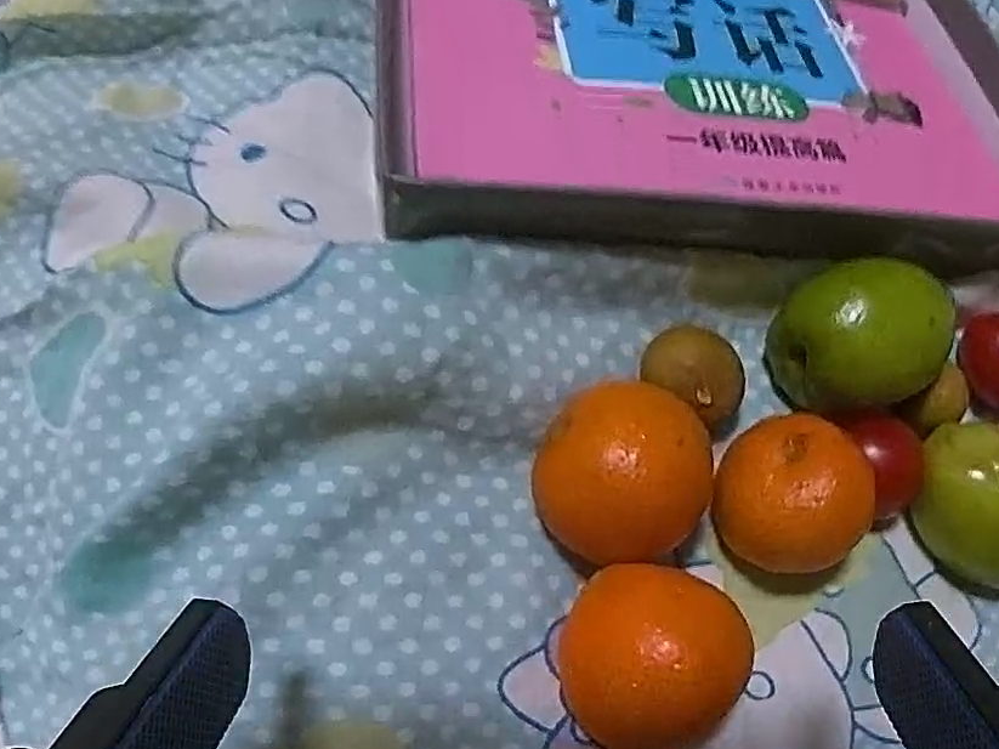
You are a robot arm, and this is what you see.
the orange at (620, 474) real width: 3.8 cm.
distance from camera to the blue cartoon-print bedspread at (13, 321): 14.7 cm.
the orange at (620, 474) depth from viewpoint: 14.9 cm.
